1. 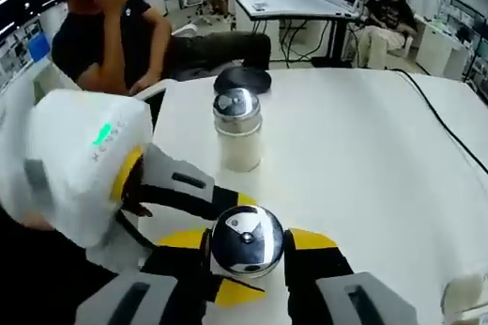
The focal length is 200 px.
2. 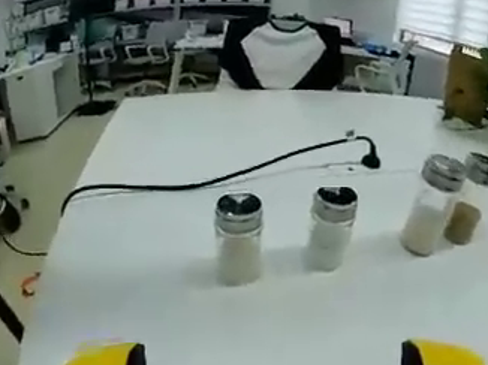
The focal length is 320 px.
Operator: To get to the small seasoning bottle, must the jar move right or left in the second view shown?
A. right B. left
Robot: B
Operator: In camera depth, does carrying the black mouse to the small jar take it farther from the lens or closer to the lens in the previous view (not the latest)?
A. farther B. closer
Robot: B
